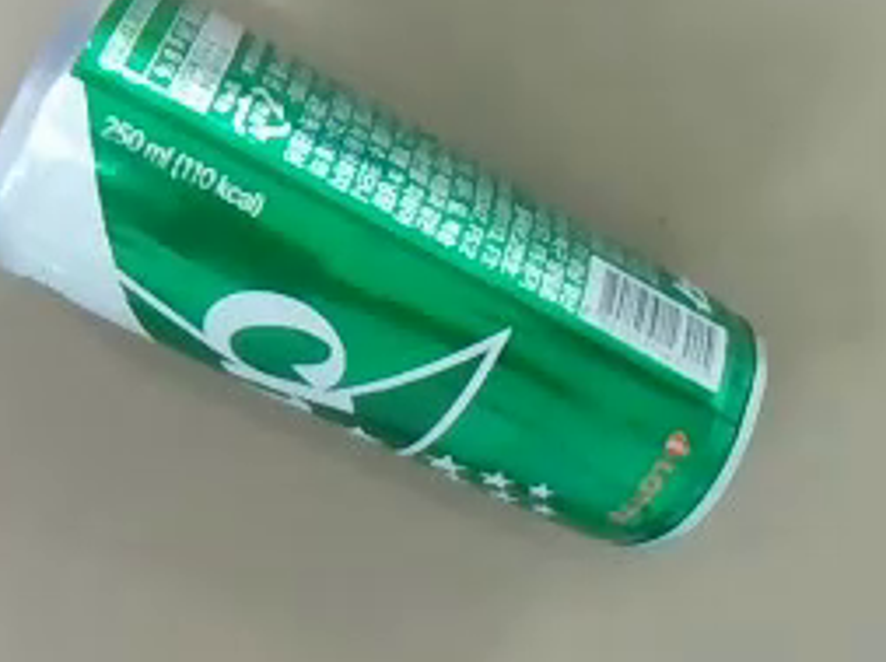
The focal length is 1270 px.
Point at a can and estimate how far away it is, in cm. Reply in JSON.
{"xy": [369, 309], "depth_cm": 17.9}
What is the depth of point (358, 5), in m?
0.214
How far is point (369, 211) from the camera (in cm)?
17.7
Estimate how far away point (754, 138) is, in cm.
24.8
